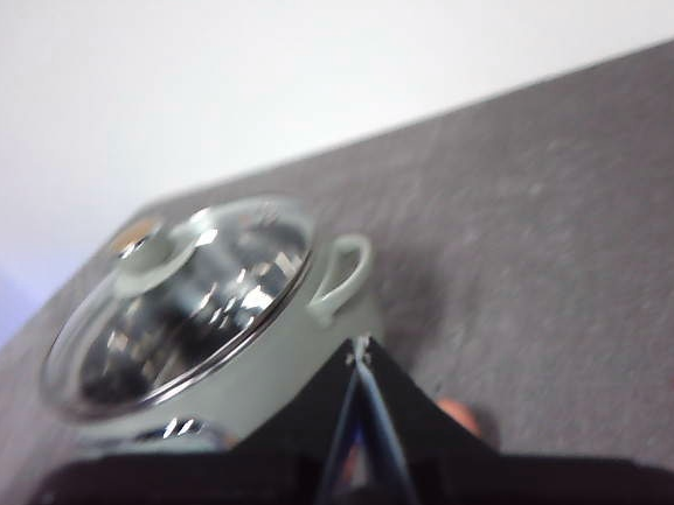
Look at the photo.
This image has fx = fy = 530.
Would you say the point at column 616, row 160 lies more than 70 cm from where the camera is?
Nope

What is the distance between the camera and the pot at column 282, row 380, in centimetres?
~34 cm

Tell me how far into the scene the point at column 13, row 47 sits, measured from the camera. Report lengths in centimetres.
~94 cm

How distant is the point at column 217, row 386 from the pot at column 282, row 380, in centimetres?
~4 cm

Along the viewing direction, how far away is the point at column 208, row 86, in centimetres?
~89 cm

